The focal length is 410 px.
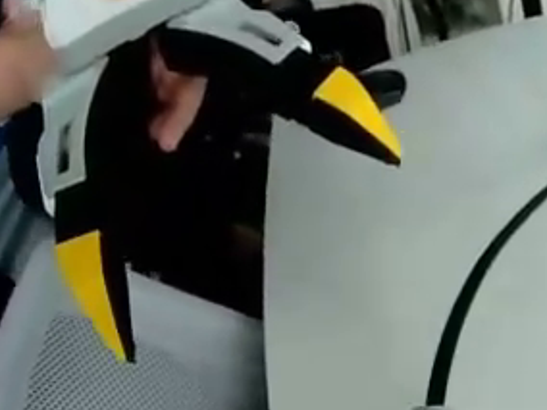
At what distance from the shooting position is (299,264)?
0.314 m

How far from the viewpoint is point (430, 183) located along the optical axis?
29.7cm

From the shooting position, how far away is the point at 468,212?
0.258 metres

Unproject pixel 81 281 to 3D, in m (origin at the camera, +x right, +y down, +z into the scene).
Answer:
(-0.074, 0.024, 0.140)

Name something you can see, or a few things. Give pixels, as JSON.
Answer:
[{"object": "black cable", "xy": [499, 241]}]

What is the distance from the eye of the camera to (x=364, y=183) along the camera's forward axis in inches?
13.28

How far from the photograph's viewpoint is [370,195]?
0.323 metres

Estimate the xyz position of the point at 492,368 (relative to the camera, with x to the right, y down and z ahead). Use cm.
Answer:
(11.2, 8.7, 17.9)

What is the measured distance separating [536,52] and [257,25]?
33.7 cm

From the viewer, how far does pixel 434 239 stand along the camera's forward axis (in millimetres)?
260

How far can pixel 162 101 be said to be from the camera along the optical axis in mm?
205

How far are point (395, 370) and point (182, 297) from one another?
17.7cm

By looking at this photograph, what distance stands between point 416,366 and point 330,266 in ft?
0.350

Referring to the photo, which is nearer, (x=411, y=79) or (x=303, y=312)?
(x=303, y=312)

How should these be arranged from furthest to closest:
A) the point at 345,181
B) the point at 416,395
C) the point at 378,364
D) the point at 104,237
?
the point at 345,181 > the point at 378,364 > the point at 416,395 > the point at 104,237

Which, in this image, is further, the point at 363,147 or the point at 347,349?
the point at 347,349

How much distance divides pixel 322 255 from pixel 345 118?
0.159m

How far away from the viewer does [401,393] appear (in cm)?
20.1
